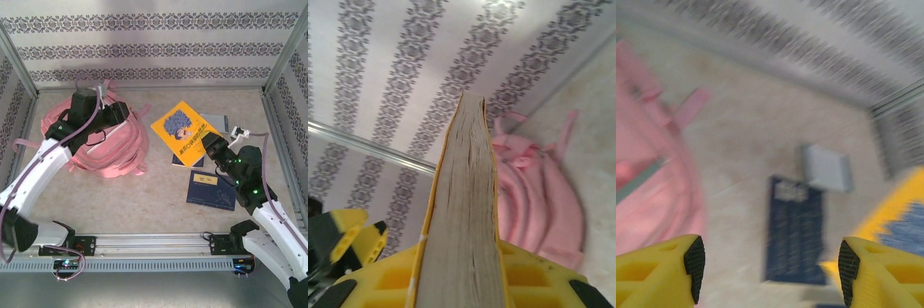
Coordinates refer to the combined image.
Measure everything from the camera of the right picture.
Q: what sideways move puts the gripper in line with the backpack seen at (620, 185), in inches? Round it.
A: 6 in left
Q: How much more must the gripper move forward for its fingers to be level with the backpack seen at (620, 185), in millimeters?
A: 128 mm
